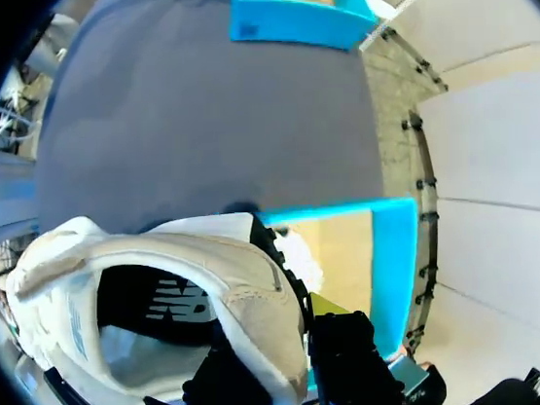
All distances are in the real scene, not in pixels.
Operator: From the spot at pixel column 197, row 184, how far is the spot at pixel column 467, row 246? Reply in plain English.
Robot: Approximately 70.1 inches.
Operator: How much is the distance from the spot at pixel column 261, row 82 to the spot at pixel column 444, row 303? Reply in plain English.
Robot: ~84.9 inches
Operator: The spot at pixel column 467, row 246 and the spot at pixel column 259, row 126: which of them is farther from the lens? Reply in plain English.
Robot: The spot at pixel column 467, row 246 is the farther one.
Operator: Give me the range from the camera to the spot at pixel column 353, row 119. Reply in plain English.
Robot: The camera is 16.4 inches from the spot at pixel column 353, row 119.
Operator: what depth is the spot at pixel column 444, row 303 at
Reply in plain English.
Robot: Roughly 47.4 inches from the viewpoint.
